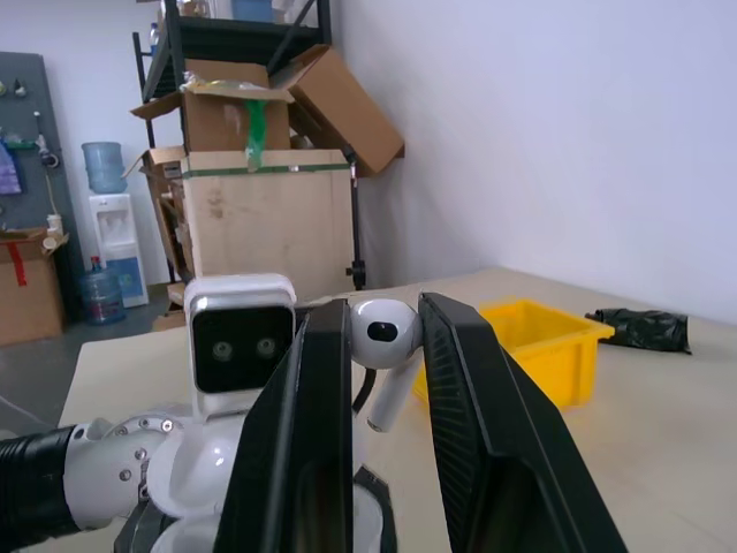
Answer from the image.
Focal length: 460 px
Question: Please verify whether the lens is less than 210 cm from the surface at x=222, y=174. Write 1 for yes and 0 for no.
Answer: 1

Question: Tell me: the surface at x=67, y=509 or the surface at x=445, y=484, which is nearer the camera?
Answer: The surface at x=445, y=484

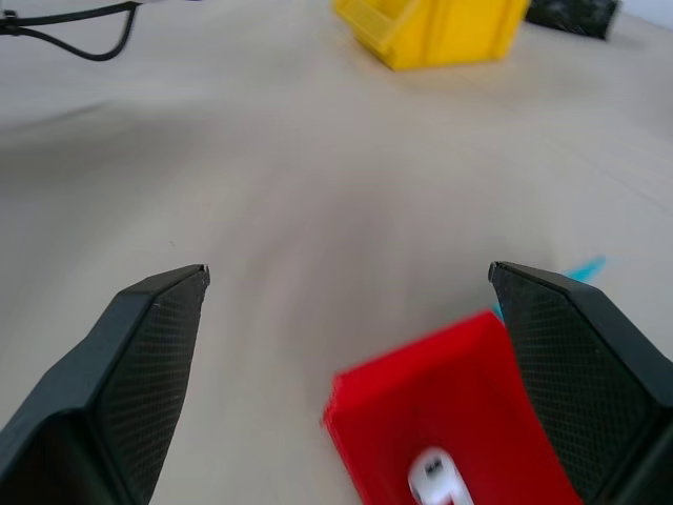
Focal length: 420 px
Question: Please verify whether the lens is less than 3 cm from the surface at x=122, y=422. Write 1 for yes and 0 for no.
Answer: 0

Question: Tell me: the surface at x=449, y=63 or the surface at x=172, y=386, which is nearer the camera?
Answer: The surface at x=172, y=386

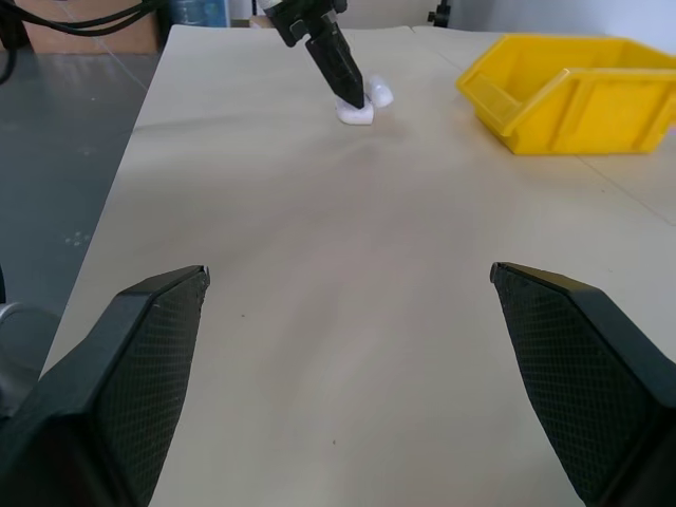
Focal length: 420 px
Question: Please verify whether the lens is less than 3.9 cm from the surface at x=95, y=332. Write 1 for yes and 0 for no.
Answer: 0

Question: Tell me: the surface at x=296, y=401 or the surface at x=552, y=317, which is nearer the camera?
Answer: The surface at x=552, y=317

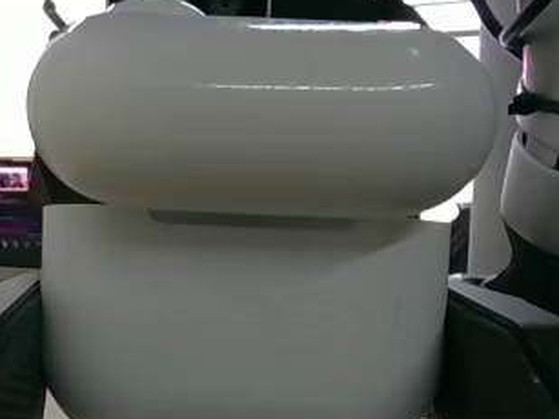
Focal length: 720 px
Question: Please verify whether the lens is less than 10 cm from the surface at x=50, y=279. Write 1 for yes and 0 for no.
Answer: 1

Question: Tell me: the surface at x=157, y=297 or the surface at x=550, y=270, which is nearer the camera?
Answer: The surface at x=157, y=297

